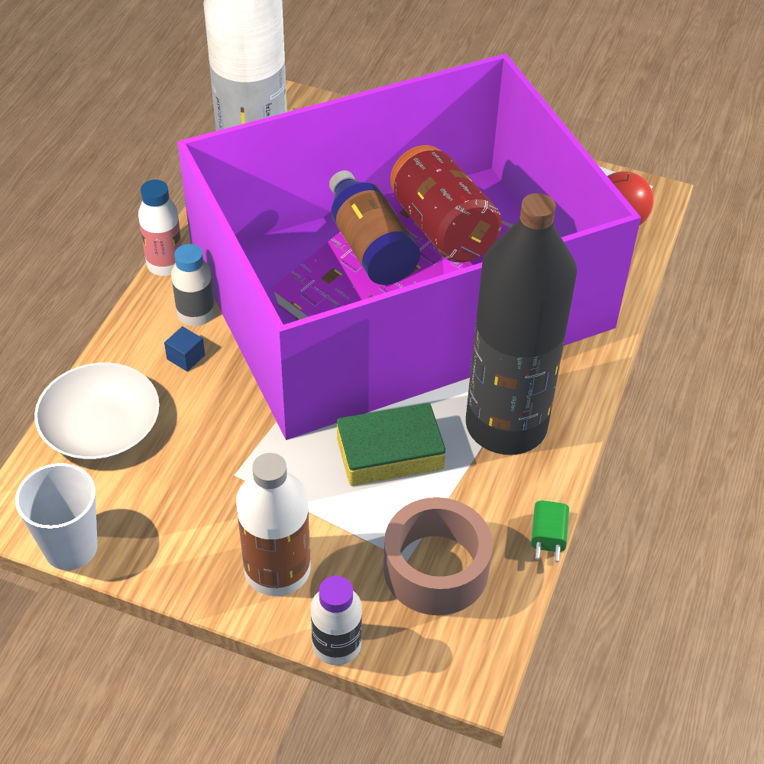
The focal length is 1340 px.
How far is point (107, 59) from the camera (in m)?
3.336
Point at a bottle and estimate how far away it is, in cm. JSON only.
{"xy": [159, 227], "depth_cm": 148.9}
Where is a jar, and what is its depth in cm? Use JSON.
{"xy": [445, 203], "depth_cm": 140.8}
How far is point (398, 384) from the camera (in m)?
1.411
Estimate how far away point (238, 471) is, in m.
1.372
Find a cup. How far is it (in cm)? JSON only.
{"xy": [57, 506], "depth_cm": 129.7}
